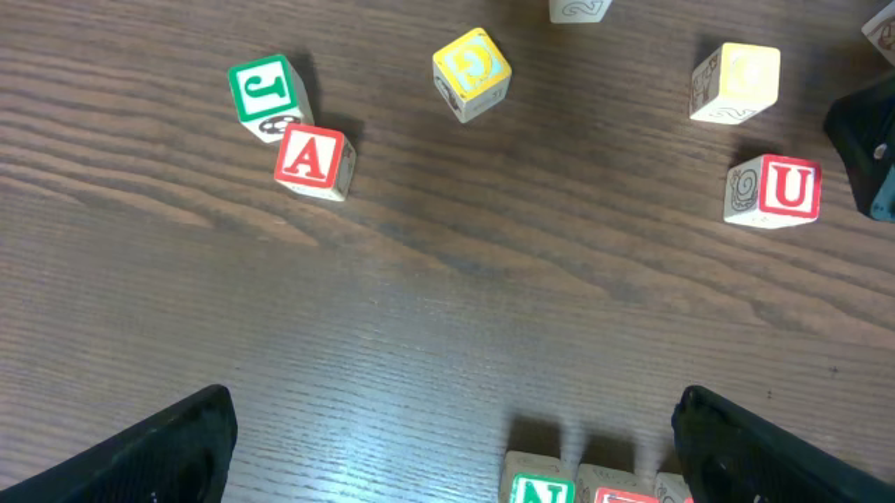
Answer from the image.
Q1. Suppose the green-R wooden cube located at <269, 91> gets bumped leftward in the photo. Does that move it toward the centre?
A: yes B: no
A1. B: no

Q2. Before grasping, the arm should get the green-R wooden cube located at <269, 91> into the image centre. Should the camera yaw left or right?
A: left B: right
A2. A: left

